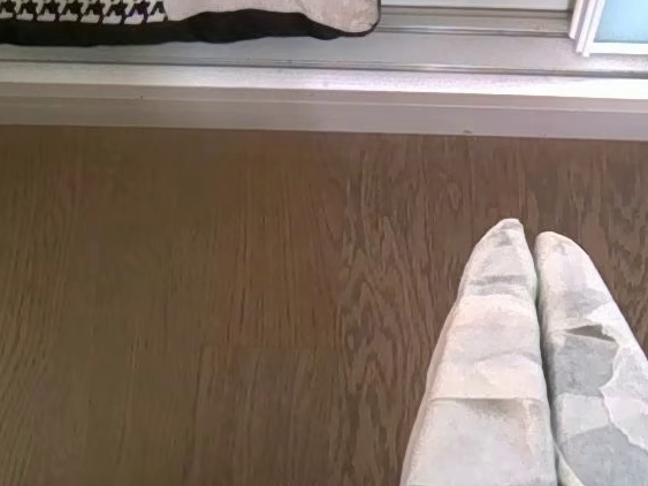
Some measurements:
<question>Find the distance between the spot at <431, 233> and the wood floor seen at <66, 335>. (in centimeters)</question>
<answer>37.7 centimeters</answer>
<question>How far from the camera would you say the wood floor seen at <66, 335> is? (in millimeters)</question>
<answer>787 millimeters</answer>
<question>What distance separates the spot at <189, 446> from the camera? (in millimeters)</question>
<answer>733 millimeters</answer>
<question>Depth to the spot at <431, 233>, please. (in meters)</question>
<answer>0.762 meters</answer>
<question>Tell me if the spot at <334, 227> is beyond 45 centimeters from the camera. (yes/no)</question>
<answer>Yes</answer>
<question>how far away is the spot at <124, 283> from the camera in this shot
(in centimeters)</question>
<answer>79.5 centimeters</answer>
